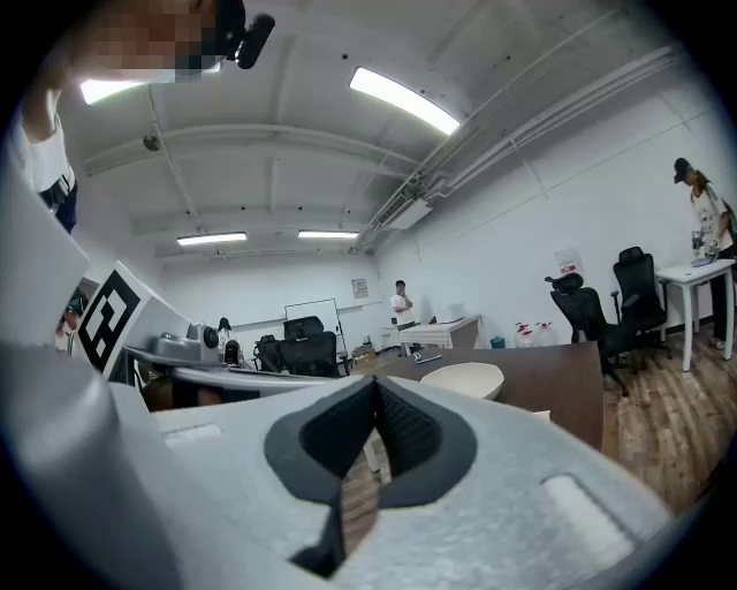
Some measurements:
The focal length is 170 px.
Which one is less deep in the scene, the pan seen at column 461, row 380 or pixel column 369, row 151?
The pan seen at column 461, row 380
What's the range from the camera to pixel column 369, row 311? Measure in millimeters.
Around 5327 millimeters
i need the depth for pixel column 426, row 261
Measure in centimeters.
Around 402.1 centimeters
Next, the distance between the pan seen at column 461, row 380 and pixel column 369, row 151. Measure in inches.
Around 131.8 inches
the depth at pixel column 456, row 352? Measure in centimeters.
Around 113.8 centimeters
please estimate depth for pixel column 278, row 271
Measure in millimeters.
Around 4323 millimeters
